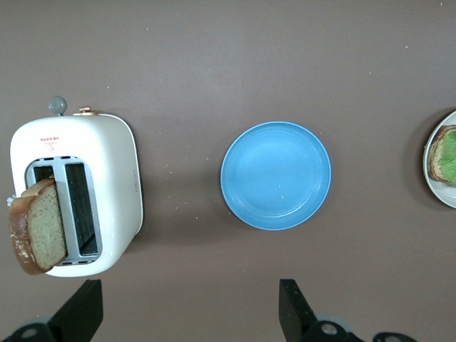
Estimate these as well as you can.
Prompt: Should a stitched panorama frame go on the right or left edge to reveal more space on the side of the gripper opposite the toaster?
[A] left
[B] right
Response: B

Prompt: To look directly at the toaster, should a person sharing the camera's viewpoint turn left or right?
[A] left
[B] right
Response: A

